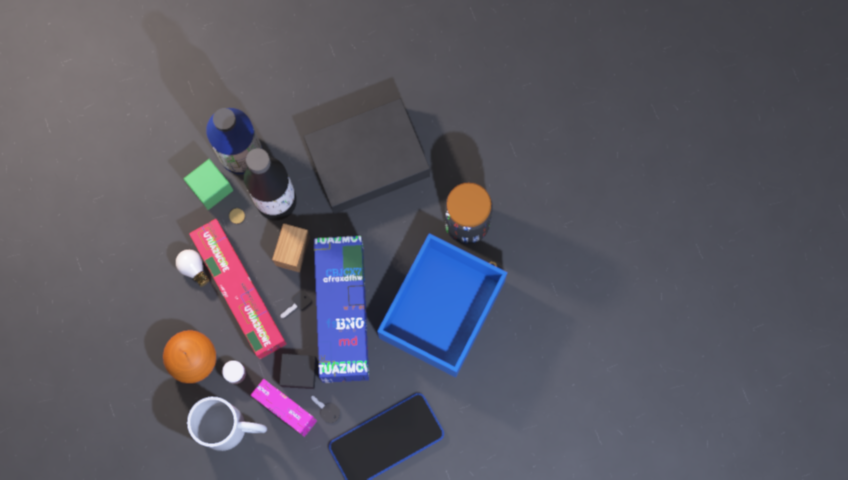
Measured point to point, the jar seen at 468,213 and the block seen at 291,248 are 0.26 m apart.
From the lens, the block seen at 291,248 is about 2.06 m away.
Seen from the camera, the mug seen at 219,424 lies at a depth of 2.05 m.
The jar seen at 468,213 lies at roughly 2.00 m from the camera.
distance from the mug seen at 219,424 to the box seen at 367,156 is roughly 0.44 m
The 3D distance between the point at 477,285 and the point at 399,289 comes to 0.11 m.
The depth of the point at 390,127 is 2.10 m.
